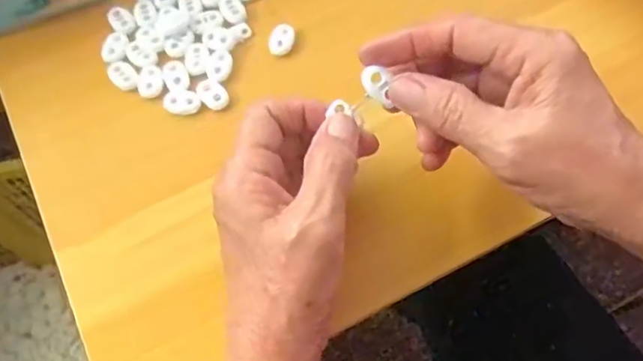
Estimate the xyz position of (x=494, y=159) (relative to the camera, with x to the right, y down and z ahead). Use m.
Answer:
(0.074, -0.009, 0.245)

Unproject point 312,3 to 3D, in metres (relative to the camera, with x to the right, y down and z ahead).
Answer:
(-0.006, -0.120, 0.389)

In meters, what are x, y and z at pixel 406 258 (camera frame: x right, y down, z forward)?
(0.047, 0.043, 0.316)

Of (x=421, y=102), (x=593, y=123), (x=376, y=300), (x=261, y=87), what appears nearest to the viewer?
(x=593, y=123)

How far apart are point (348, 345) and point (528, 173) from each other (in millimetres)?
622

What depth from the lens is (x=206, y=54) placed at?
1.216 ft

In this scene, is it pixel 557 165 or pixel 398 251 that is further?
pixel 398 251

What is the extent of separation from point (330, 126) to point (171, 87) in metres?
0.137

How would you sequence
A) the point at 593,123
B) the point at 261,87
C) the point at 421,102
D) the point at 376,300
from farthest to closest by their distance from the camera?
the point at 261,87 → the point at 376,300 → the point at 421,102 → the point at 593,123

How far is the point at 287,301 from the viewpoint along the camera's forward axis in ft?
0.795

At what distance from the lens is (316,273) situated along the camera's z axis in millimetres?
243

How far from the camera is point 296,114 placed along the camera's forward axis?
27.8 cm

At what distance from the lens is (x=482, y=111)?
24.7 centimetres

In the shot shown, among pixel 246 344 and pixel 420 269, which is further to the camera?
pixel 420 269

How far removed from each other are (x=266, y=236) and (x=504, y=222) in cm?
13.5

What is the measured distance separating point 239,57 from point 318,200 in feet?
0.531

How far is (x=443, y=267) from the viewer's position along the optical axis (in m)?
0.309

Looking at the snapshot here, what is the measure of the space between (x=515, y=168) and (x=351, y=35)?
17.5 cm

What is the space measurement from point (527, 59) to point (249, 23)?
0.660 ft

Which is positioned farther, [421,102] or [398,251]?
[398,251]

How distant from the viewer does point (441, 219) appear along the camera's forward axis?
0.321 metres

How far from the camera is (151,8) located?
38.5cm

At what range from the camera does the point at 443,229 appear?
318 mm
